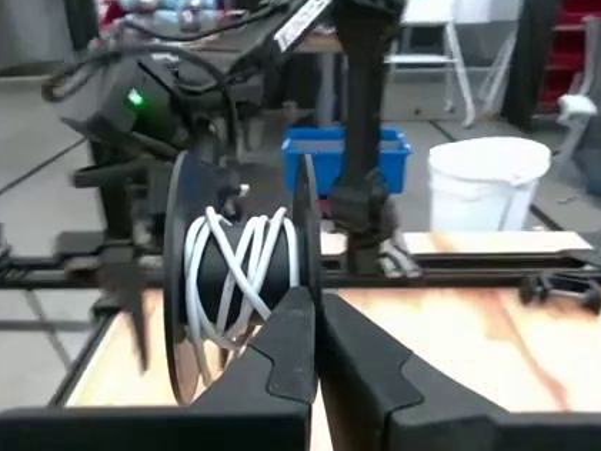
Has the reel at (229, 277) got more than 0.65 ft of space between it and the camera?

no

Estimate the camera's range to pixel (17, 160).

12.1 ft

Out of pixel (434, 219) and pixel (16, 194), which one is the farther away?

pixel (16, 194)

Depth ordering question: pixel (517, 153) in front of pixel (517, 397) relative to the camera?

no

